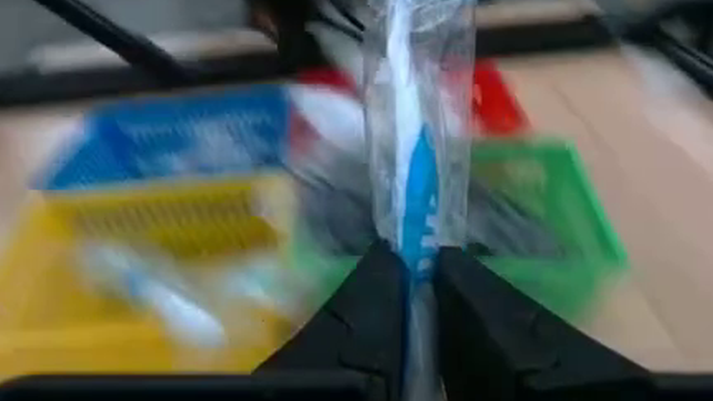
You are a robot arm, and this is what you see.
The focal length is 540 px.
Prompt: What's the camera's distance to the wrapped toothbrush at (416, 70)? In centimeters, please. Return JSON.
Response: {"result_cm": 11.1}

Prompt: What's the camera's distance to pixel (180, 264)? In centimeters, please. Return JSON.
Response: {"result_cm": 32.9}

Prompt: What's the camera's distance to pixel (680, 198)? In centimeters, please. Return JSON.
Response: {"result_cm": 34.6}

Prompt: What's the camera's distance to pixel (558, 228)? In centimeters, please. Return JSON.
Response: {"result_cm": 28.1}

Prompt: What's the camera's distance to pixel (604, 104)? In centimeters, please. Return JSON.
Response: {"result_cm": 45.7}

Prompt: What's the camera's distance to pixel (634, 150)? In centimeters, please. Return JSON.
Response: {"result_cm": 39.7}

